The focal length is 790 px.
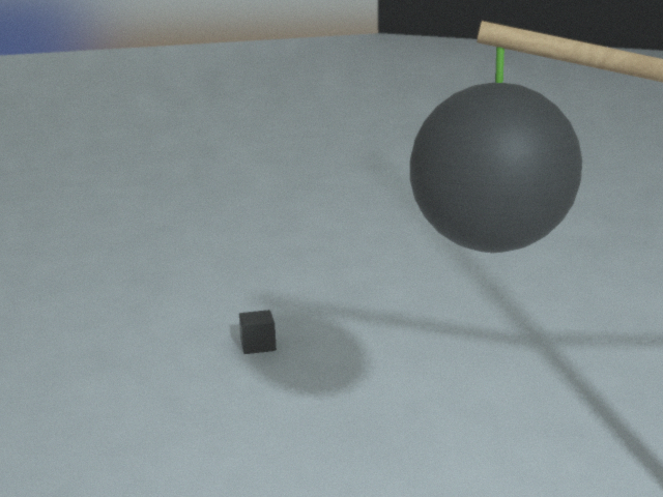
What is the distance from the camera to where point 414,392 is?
1.832ft

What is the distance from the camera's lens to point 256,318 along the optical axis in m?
0.628

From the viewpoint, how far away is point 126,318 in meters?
0.704

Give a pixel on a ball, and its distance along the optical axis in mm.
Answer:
(495, 167), 281 mm

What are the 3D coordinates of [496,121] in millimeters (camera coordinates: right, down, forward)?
(59, -45, 284)

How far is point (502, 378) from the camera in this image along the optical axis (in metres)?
0.575

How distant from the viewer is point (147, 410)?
54.6 cm

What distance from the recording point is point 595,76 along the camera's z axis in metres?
2.420

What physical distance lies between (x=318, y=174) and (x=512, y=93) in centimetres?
94.8

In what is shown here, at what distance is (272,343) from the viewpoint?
2.056 feet

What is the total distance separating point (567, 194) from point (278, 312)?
1.453ft

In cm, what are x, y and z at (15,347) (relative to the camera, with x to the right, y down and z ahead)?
(-26.0, 8.1, 65.2)

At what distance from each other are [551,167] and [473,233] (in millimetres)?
37

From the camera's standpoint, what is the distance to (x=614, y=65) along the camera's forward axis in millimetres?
291

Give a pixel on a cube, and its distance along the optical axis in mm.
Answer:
(257, 331), 621 mm
